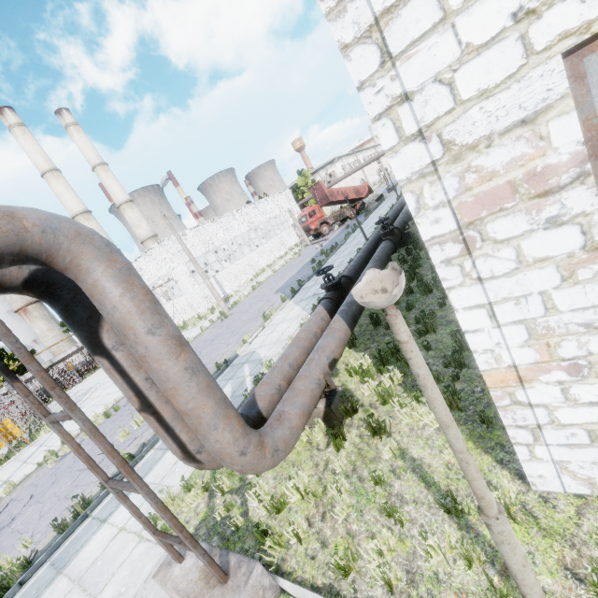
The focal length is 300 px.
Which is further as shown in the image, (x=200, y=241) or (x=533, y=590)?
(x=200, y=241)

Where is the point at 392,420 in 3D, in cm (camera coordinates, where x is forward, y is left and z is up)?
(529, -166, -214)

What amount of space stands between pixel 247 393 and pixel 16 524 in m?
8.56

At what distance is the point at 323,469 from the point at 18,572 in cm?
769

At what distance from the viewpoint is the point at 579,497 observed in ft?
10.1

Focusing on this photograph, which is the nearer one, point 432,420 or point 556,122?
point 556,122

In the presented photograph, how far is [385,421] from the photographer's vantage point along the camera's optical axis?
16.3ft

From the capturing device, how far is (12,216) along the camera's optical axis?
2756 mm

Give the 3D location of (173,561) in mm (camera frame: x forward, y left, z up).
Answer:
(4258, 1790, -3732)

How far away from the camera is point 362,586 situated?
3379 mm

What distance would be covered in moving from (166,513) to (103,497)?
674 cm

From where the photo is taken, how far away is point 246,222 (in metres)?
37.1

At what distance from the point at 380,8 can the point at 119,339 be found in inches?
175

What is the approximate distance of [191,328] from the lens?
26.1 meters

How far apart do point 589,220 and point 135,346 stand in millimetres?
4280

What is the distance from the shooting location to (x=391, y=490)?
419cm

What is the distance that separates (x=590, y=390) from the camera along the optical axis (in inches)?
102

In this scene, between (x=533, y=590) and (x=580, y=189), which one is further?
(x=533, y=590)

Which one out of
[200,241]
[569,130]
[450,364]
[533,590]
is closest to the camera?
[569,130]

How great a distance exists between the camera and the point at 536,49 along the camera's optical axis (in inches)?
70.7

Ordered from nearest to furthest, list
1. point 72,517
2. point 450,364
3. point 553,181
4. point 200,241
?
point 553,181
point 450,364
point 72,517
point 200,241

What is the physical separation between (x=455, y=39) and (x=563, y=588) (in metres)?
4.45

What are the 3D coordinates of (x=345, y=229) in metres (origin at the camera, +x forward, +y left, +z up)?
(31.66, -4.90, 7.37)
